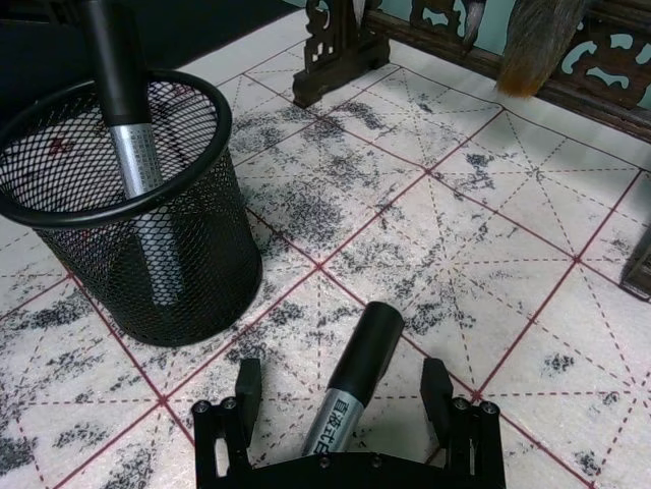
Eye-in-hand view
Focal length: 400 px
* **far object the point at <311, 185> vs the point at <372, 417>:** The point at <311, 185>.
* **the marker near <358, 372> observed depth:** 6.7 inches.
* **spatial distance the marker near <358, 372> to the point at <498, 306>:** 3.4 inches.
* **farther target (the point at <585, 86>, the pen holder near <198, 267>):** The point at <585, 86>.
